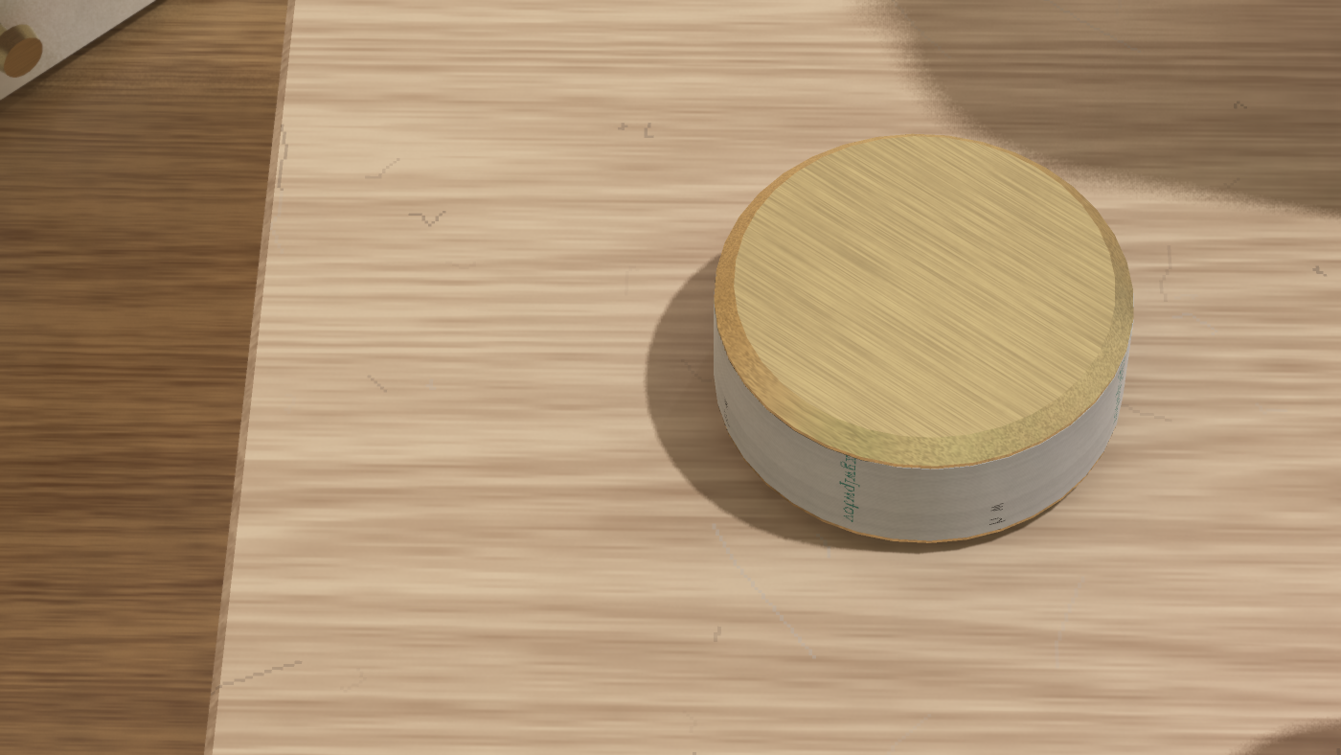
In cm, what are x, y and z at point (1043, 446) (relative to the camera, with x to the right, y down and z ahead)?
(7.4, 1.4, 75.3)

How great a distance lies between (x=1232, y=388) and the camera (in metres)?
0.80

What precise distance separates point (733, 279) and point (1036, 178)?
68mm

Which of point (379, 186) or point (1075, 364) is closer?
point (1075, 364)

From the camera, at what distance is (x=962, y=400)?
29.61 inches

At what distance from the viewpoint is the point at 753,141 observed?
838mm

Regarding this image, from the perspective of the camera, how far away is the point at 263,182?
6.377ft

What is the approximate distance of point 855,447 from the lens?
0.75 m

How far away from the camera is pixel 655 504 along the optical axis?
0.78 meters

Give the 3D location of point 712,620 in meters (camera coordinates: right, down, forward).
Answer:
(0.008, 0.049, 0.764)

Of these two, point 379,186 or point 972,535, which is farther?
point 379,186

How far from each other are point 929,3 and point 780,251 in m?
0.11

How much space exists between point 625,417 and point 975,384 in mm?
81

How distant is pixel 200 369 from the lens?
1874mm

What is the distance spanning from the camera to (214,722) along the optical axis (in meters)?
0.75

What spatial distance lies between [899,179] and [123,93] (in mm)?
1244

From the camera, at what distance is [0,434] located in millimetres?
1852

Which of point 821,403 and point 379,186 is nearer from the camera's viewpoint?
point 821,403

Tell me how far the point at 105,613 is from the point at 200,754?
0.09 metres

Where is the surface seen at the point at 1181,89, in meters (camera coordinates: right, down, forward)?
(0.113, -0.064, 0.845)

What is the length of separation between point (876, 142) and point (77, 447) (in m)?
1.11
